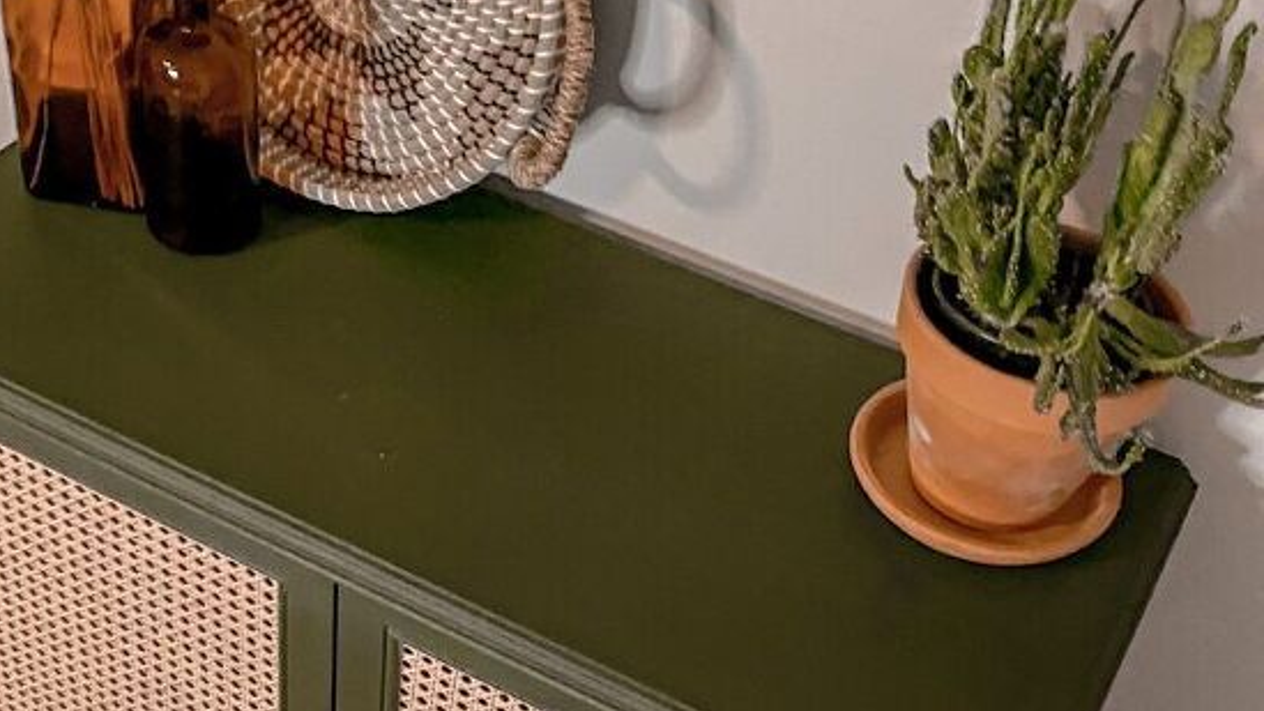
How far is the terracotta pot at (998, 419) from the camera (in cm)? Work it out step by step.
Edge pixels: (902, 275), (1162, 407)
Actual size ≈ 17.4 cm
Apparent size = √((1162 − 902)² + (407 − 275)²) = 292 px
Focal length ≈ 1720 px
Distance from the camera = focal length × actual size ÷ apparent size = 1720 × 17.4 ÷ 292 = 102.5 cm
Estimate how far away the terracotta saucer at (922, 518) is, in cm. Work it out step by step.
Edge pixels: (852, 420), (1106, 534)
Actual size ≈ 17.6 cm
Apparent size = √((1106 − 852)² + (534 − 420)²) = 278 px
Distance from the camera = focal length × actual size ÷ apparent size = 1720 × 17.6 ÷ 278 = 108.9 cm
